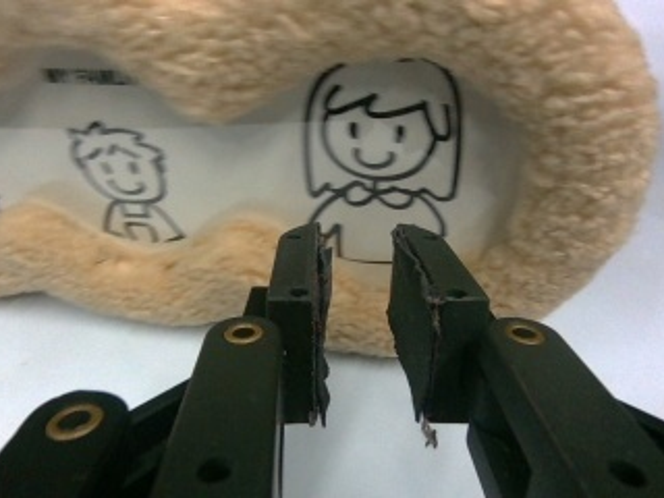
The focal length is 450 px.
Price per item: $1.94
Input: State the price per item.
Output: $1.94
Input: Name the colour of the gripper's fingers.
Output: Black
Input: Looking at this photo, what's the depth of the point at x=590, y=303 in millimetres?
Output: 176
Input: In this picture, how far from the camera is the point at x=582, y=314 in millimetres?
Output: 174
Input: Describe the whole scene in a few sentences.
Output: A black two-fingered gripper reaches in from the bottom of the view over a white surface. In front of it lies a fuzzy tan object with a wavy-edged opening that shows line drawings of two smiling figures. One figure has long hair and the other has short, spiky hair.
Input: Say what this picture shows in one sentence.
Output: A black gripper is positioned in front of a fluffy tan frame-like object containing simple cartoon drawings of people.
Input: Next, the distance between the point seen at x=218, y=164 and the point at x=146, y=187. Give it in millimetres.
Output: 29
